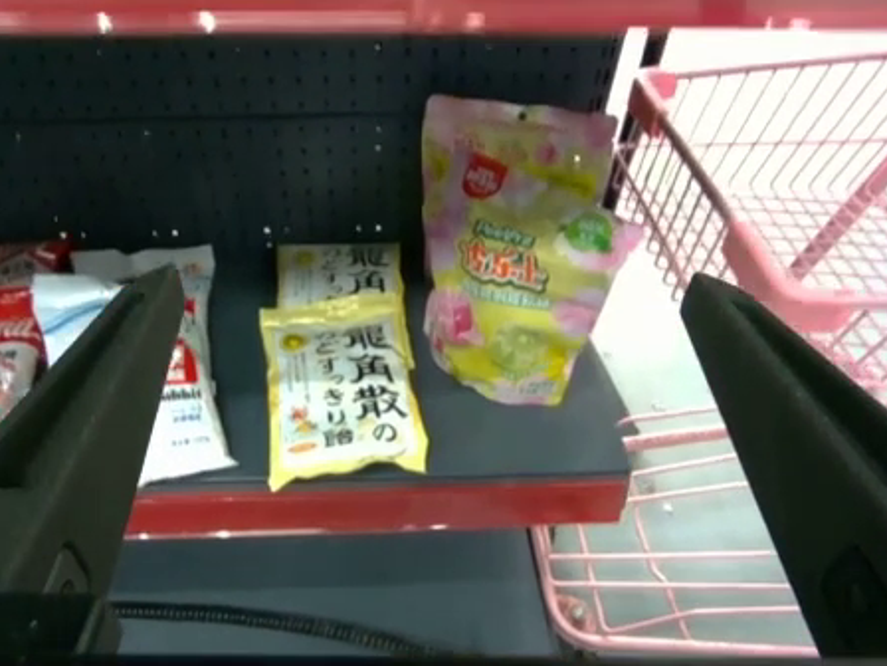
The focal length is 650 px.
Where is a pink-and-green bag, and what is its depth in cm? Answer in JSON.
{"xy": [519, 250], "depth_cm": 49.7}
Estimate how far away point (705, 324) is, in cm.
12.2
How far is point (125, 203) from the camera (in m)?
0.653
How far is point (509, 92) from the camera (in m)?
0.584
